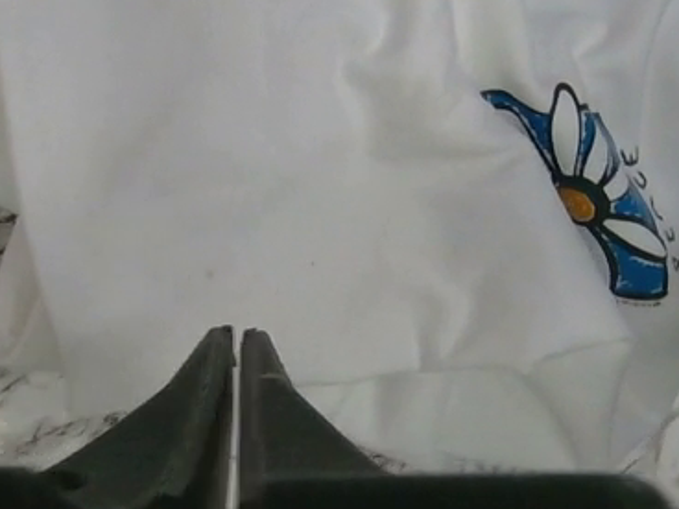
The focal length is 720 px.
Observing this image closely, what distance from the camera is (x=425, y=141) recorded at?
8.67 inches

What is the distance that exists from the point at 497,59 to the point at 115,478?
0.194m

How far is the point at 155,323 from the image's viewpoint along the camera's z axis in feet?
0.615

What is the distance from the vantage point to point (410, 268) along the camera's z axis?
0.753 ft

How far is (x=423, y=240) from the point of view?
230 millimetres

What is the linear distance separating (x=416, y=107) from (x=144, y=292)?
9.4 cm

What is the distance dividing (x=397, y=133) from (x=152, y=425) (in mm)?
146

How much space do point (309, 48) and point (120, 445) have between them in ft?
0.466

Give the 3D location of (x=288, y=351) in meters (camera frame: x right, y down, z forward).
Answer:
(-0.015, 0.029, 0.213)

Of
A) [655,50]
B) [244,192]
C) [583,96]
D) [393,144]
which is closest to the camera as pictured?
[244,192]

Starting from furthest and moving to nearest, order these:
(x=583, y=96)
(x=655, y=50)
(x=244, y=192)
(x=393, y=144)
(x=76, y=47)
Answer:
(x=655, y=50) → (x=583, y=96) → (x=393, y=144) → (x=244, y=192) → (x=76, y=47)

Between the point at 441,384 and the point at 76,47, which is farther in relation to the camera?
the point at 441,384

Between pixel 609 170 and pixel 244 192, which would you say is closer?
pixel 244 192

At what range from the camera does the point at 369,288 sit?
22.5cm

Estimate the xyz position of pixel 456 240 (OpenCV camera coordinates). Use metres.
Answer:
(0.036, -0.004, 0.230)

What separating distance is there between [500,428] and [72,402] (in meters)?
0.175

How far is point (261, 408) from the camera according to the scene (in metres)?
0.098

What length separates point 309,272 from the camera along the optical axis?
8.46 inches

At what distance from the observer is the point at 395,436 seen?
28.3cm

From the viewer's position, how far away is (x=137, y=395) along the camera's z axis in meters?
0.187

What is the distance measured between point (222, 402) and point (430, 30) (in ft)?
0.466

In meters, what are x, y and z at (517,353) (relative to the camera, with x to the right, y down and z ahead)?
(0.054, 0.030, 0.228)
